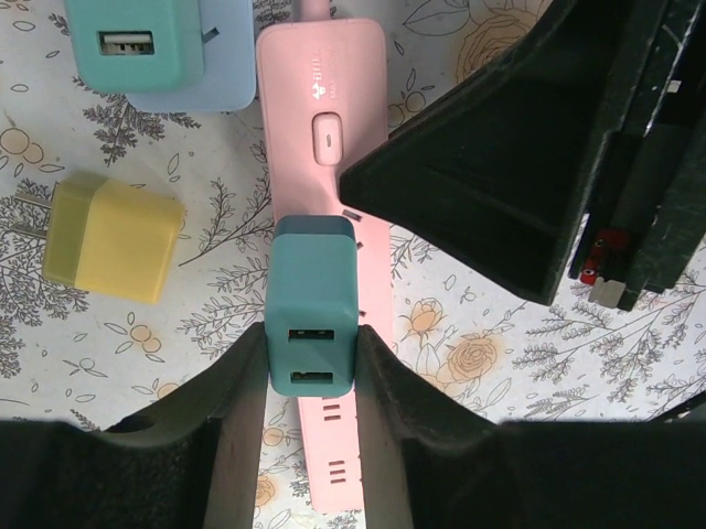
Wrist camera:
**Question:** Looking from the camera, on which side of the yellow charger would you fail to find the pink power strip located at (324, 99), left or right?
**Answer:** left

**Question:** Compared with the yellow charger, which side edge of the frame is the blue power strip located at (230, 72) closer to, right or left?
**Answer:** right

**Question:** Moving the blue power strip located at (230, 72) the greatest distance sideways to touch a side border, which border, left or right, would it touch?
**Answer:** right

